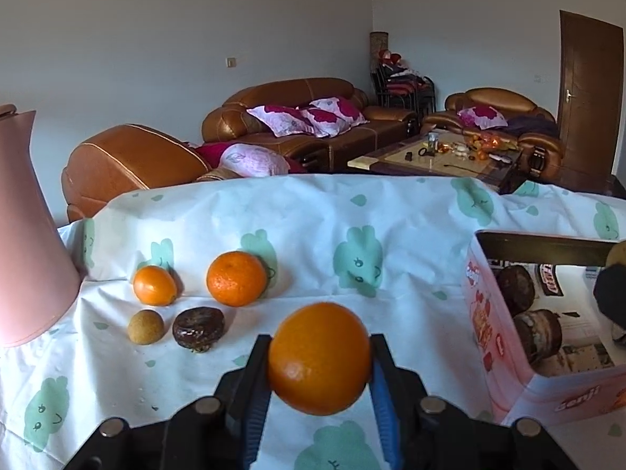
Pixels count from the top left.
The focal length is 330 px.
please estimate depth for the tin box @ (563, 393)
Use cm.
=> 12.2
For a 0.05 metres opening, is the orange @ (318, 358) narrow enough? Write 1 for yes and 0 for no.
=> 1
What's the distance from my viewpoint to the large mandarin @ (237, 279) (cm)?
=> 24.1
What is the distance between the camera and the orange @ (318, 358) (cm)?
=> 9.7
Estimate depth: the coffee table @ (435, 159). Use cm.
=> 167.0
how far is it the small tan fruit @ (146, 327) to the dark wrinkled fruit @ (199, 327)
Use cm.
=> 4.8
